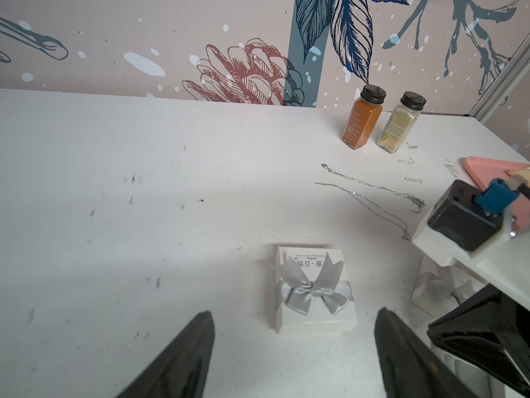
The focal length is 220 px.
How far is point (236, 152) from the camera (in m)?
0.385
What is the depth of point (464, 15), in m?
0.523
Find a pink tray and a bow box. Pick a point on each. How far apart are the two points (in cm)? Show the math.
Pink tray: at (484, 169), depth ≈ 49.6 cm
Bow box: at (313, 295), depth ≈ 21.3 cm
Difference across the image ≈ 42.9 cm
Depth difference = 49.6 - 21.3 = 28.3 cm
Total distance = sqrt(difference across the image^2 + depth difference^2) = sqrt(42.9^2 + 28.3^2) = 51.4 cm
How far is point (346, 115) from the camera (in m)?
0.549
